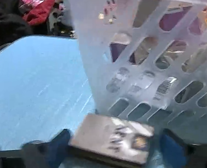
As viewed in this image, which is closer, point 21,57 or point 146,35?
point 146,35

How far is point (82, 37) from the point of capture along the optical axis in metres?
0.128

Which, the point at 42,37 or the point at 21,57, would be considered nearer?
the point at 21,57

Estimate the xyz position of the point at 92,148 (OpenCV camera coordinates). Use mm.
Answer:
(-7, 40, 126)

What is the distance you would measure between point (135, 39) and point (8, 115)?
0.149 meters

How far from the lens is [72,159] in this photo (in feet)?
0.434

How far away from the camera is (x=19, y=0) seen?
0.989 metres

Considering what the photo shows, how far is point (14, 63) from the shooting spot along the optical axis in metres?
0.278

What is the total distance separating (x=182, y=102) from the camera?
0.434 ft

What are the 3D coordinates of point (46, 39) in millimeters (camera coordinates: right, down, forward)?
(-96, -75, 335)

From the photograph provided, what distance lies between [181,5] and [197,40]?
0.020m

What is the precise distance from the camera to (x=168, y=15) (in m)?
0.098

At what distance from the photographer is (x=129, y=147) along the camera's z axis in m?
0.122

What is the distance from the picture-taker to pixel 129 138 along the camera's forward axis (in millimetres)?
125

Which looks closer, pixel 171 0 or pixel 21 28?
pixel 171 0

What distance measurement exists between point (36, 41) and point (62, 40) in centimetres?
4.7

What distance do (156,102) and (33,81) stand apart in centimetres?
15.5

